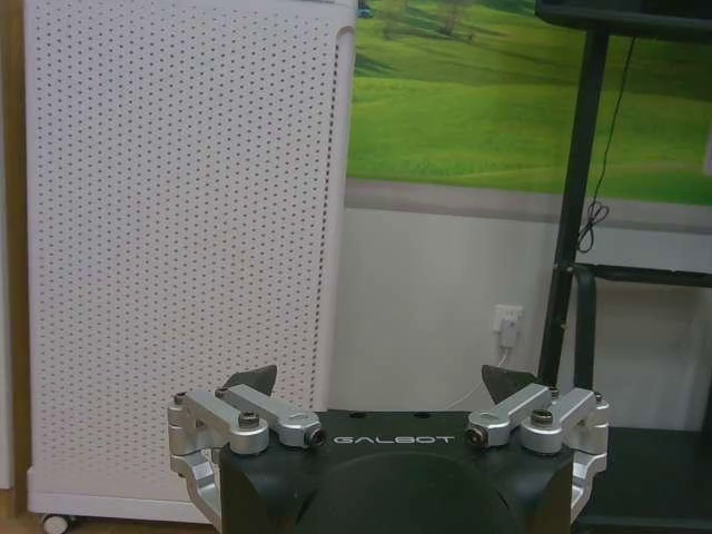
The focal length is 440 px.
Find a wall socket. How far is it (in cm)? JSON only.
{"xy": [513, 312], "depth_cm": 132.6}
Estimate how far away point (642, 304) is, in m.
1.330
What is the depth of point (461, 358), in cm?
135.6
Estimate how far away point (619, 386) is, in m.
1.367
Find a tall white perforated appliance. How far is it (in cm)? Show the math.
Location: (189, 119)
Edge pixels: (30, 260), (336, 260)
Size in the image = 336 - 30 = 306 px
Actual size ≈ 54.8 cm
Depth = focal length · actual size / size in the image = 440 · 54.8 / 306 = 78.8 cm
